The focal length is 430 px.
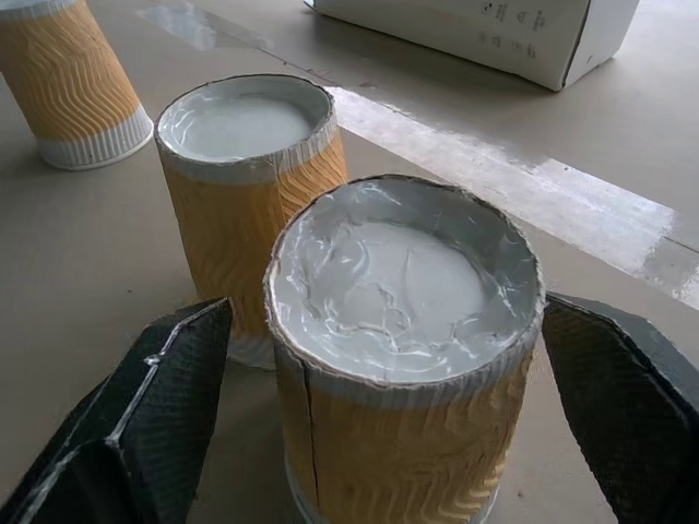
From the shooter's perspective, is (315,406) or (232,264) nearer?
(315,406)

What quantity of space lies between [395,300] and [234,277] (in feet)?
0.22

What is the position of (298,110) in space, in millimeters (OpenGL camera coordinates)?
(-14, 47, -134)

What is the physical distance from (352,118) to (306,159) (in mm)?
180

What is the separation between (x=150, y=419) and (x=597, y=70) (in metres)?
0.37

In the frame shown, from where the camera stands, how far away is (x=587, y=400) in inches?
3.16

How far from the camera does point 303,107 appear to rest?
0.13 m

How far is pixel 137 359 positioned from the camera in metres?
0.07

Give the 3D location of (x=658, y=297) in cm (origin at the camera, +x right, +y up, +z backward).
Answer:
(12.7, -1.4, -17.2)

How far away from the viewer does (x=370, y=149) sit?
0.847 ft

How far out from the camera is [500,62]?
0.31 metres

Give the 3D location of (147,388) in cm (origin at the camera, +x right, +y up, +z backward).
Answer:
(-2.9, -1.9, -6.3)

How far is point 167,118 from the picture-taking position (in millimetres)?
126

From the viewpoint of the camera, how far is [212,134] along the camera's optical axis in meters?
0.13

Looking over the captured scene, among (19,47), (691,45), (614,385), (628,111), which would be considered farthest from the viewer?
(691,45)

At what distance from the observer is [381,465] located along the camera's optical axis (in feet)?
0.26

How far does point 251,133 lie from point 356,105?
18.6 centimetres

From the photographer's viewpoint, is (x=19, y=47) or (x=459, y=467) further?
(x=19, y=47)

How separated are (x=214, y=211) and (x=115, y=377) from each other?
6.3 centimetres

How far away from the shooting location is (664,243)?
0.628 feet

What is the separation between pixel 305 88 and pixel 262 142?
0.085ft

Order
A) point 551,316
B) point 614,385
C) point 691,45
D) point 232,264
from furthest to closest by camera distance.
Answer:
point 691,45 > point 232,264 > point 551,316 > point 614,385
